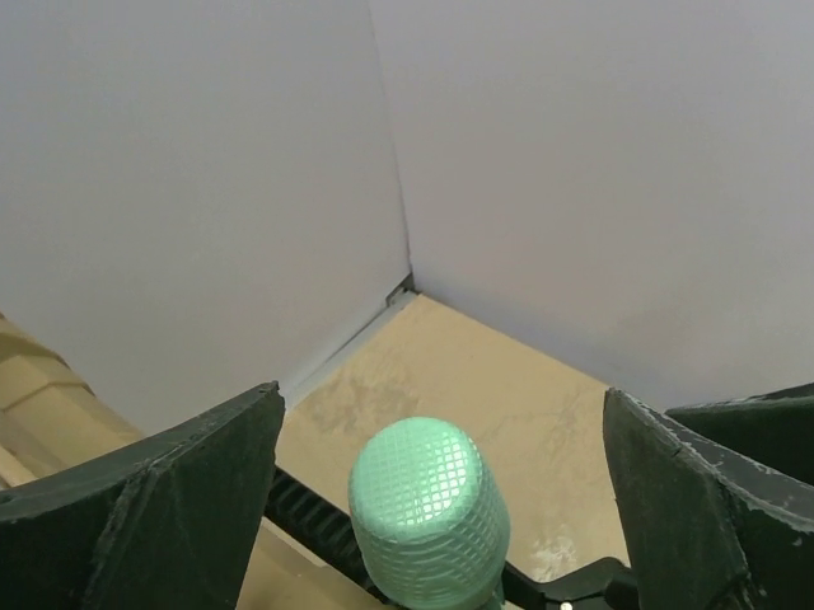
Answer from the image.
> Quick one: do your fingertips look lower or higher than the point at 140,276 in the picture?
Lower.
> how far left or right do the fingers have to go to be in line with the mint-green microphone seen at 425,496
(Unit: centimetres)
0.4 cm left.
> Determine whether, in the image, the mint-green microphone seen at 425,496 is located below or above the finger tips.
Below.
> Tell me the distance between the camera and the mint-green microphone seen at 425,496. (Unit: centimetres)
~13.5 cm.
